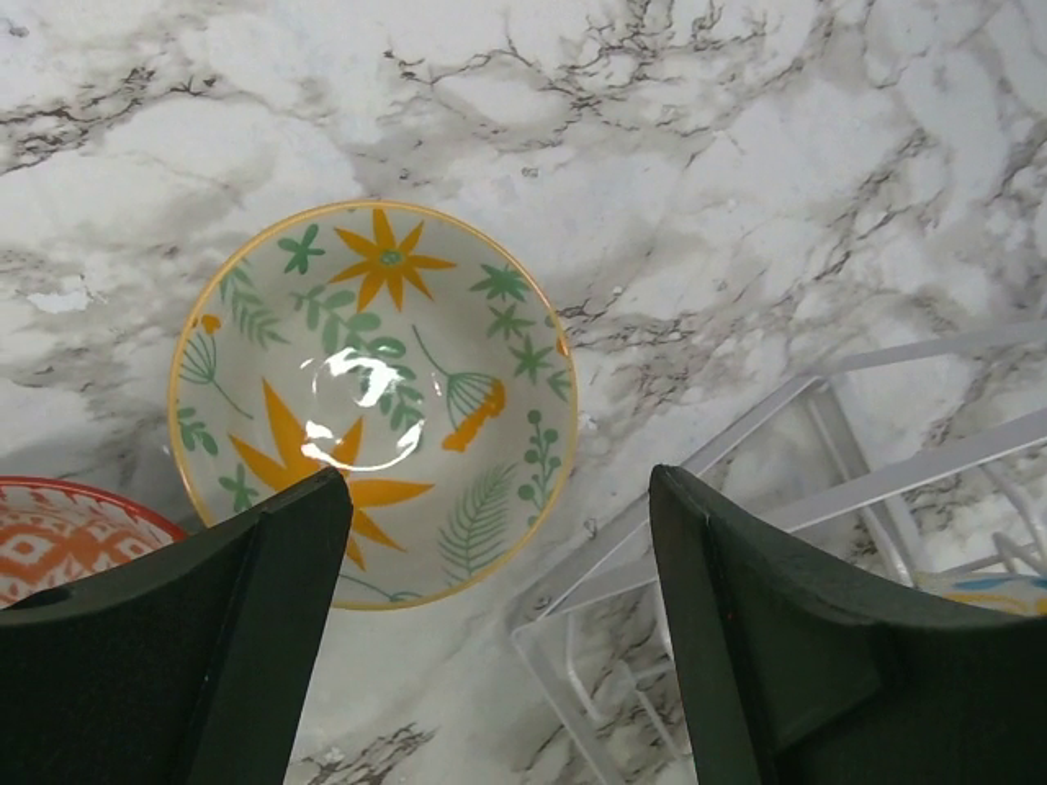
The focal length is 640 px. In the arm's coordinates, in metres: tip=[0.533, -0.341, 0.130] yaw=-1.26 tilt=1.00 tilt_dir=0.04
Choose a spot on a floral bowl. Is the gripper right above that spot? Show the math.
Floral bowl: pixel (368, 342)
Spot straight below the gripper: (411, 468)
Offset right in the picture ≈ -0.017 m
Offset up in the picture ≈ 0.046 m
Picture right, in the arm's axes = (cos(yaw), sin(yaw)) = (cos(-1.26), sin(-1.26)) = (0.306, -0.952)
Picture up, in the arm's axes = (-sin(yaw), cos(yaw)) = (0.952, 0.306)
Move = offset right × picture right + offset up × picture up = -0.017 × (0.306, -0.952) + 0.046 × (0.952, 0.306) = (0.039, 0.030) m
Goal = tip + move = (0.533, -0.341) + (0.039, 0.030) = (0.572, -0.311) m
Distance to move = √(0.039² + 0.030²) = 0.049 m
Lined up (within 0.02 m)? 0.049 ≥ 0.02, so no
